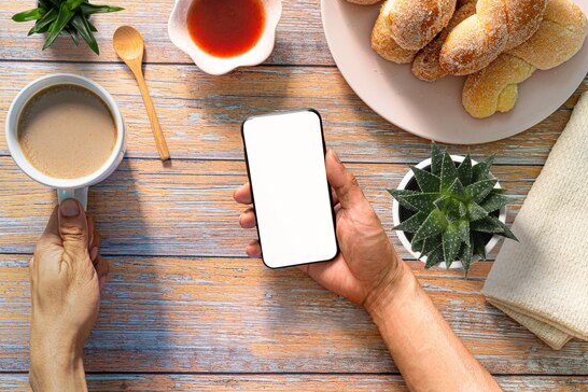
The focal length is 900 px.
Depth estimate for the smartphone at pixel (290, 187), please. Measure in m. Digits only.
0.821
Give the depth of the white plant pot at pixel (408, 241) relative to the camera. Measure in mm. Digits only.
823
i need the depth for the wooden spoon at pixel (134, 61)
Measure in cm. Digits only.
86.2
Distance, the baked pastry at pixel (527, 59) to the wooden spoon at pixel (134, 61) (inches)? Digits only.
14.6
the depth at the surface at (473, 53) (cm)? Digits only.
79.5
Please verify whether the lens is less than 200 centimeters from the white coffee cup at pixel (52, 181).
Yes
